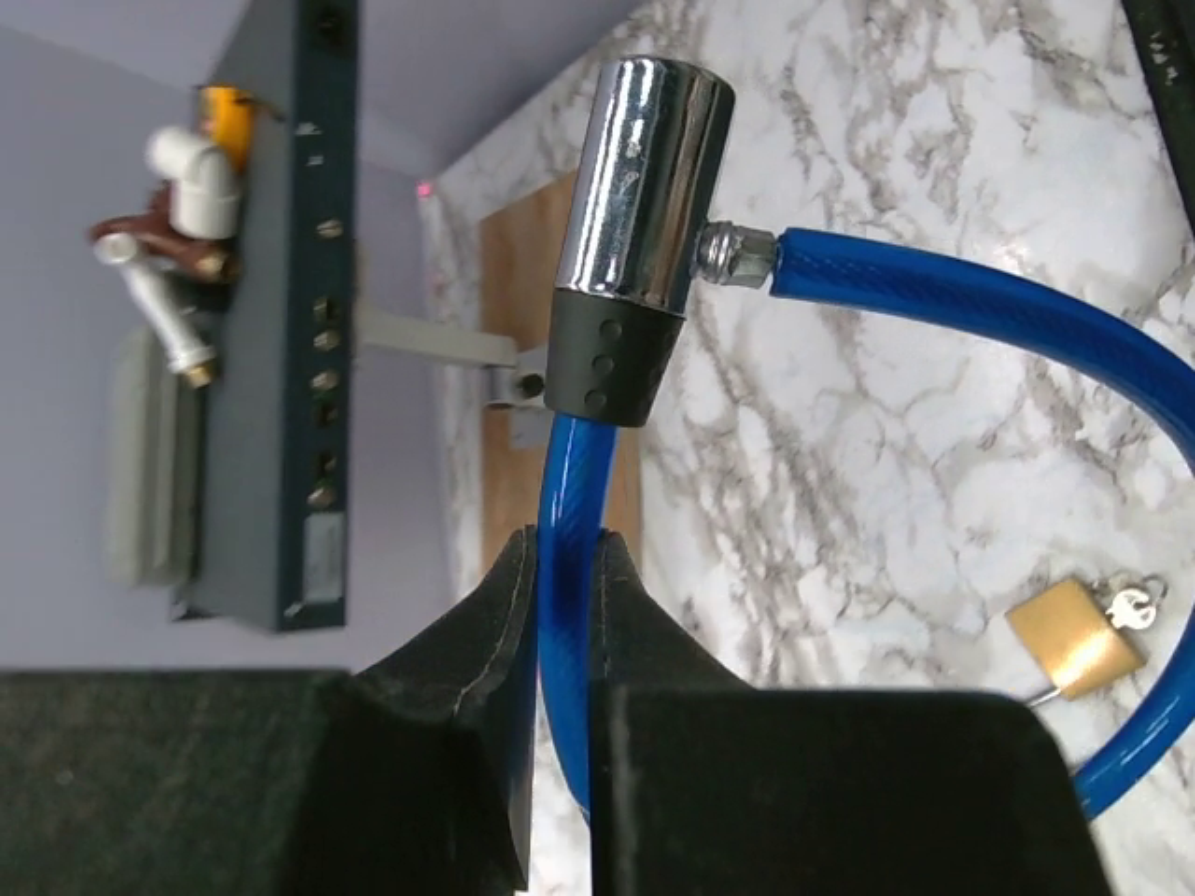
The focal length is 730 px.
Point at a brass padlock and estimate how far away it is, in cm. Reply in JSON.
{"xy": [1076, 639], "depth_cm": 40.7}
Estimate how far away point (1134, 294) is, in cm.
41.0
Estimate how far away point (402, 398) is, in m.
0.856
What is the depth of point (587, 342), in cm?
12.4
